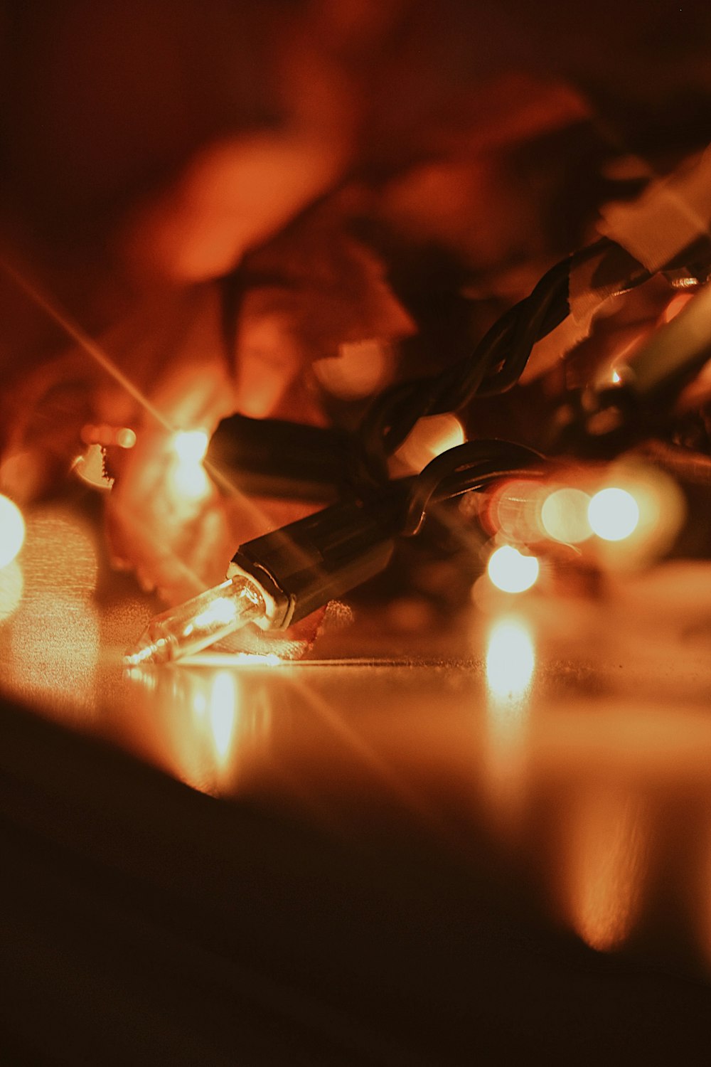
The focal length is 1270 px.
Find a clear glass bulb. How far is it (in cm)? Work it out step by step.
Pixel: (198, 622)
Endpoints: (125, 661), (260, 591)
Size in pixels = sqrt((260 - 125)**2 + (661 - 591)**2) = 152 px
Real size ~ 1.8 cm
Distance from the camera = focal length * real size / size in pixels = 1270 * 1.8 / 152 = 15.0 cm
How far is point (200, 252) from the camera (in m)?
0.175
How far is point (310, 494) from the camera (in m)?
0.167
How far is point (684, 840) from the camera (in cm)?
11.3
